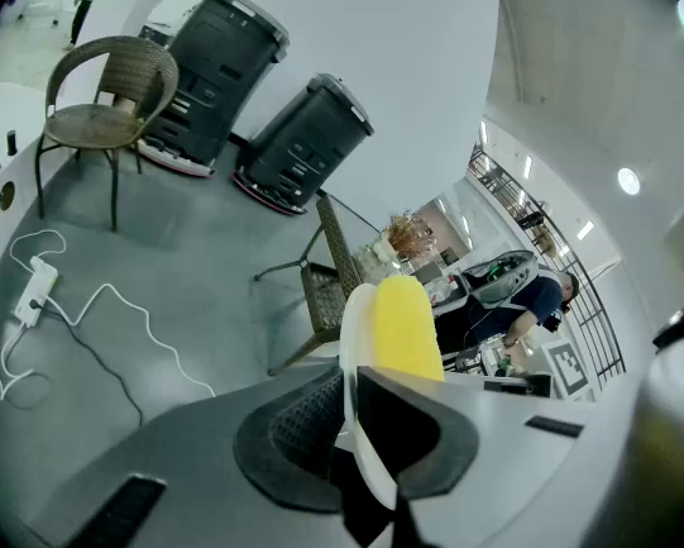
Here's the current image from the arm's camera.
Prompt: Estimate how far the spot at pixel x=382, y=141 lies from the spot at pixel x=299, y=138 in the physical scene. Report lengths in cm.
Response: They're about 143.6 cm apart.

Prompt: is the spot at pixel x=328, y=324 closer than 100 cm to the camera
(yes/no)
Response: yes

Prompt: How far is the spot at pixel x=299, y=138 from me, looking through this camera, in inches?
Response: It's roughly 45.5 in from the lens.

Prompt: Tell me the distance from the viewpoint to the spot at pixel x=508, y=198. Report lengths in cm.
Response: Maybe 411.8 cm.

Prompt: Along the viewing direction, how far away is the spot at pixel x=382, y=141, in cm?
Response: The depth is 209.3 cm.

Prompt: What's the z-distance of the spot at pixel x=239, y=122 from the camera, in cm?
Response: About 142.5 cm from the camera.

